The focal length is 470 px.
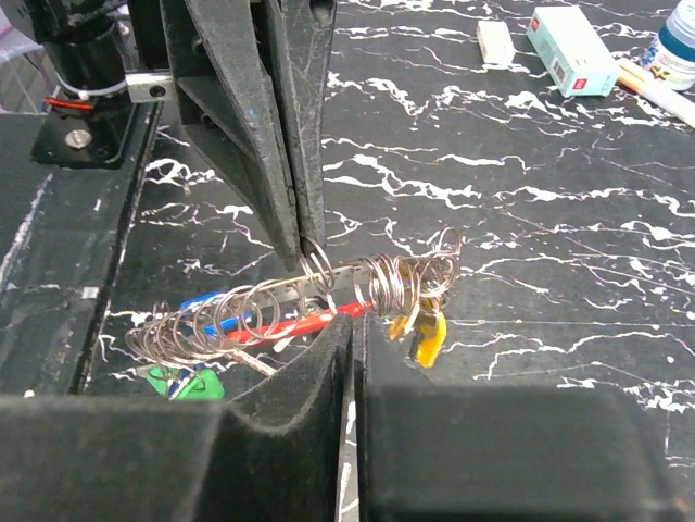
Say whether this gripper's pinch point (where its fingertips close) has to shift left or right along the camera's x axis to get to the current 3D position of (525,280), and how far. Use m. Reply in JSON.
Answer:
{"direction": "right", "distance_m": 0.140}

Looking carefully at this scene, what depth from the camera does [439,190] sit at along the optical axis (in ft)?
1.342

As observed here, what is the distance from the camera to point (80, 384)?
1.025ft

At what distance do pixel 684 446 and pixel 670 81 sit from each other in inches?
15.71

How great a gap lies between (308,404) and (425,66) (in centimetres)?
48.8

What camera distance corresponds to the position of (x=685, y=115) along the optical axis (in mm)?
476

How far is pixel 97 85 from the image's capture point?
41.6 cm

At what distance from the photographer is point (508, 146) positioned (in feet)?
1.454

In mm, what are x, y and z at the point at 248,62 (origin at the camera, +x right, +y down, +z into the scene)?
(-29, -58, 140)

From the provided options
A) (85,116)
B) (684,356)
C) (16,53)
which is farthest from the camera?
(16,53)

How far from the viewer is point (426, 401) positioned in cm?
3.3

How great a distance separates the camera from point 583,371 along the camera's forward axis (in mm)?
330

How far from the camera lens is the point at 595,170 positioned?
435 mm

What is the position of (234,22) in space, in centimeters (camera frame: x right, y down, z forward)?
(-3.2, -6.8, 13.6)

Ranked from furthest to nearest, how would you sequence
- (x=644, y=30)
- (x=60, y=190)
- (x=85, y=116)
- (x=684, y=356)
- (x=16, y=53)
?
1. (x=644, y=30)
2. (x=16, y=53)
3. (x=85, y=116)
4. (x=60, y=190)
5. (x=684, y=356)

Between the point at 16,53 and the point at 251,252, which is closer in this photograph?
the point at 251,252

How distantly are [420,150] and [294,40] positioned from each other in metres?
0.305

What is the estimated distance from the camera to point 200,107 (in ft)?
0.592

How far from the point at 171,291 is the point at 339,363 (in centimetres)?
26.9

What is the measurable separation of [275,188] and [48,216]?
0.308m

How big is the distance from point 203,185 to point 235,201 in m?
0.032

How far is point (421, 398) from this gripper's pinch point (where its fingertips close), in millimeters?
116

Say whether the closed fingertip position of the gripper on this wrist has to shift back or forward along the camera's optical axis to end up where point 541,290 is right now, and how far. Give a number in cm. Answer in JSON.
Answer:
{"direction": "forward", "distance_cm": 21.3}

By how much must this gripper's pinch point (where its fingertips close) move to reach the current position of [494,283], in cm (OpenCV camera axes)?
(11.4, -0.2, 21.5)

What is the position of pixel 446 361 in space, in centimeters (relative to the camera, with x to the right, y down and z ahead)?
(7.1, 7.1, 32.9)

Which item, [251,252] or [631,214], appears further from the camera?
[631,214]
